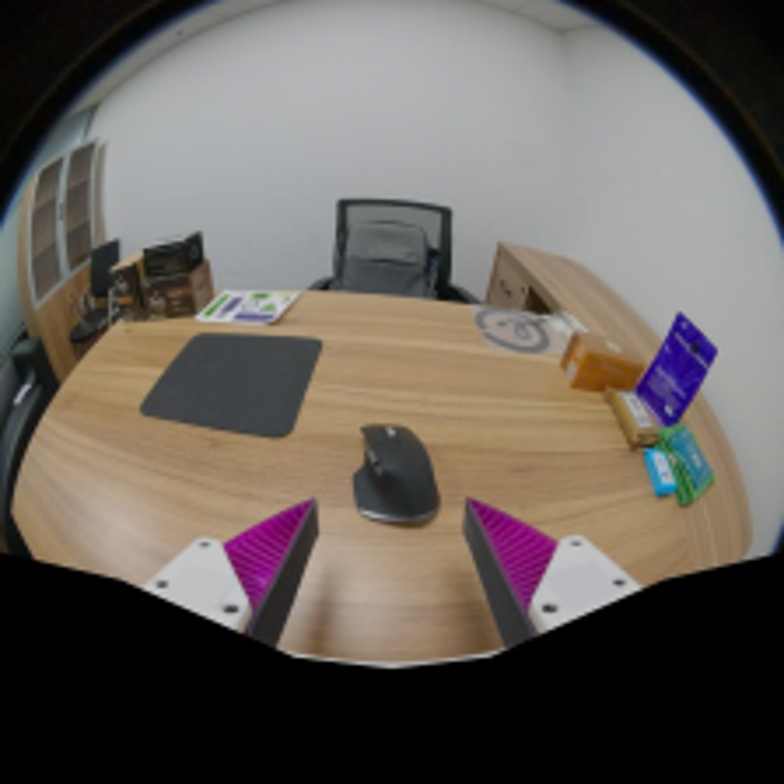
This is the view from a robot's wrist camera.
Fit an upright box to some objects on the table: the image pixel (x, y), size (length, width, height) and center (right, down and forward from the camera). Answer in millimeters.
1. black computer mouse: [397, 484]; [106, 74, 43]; [-2, 78, 294] mm

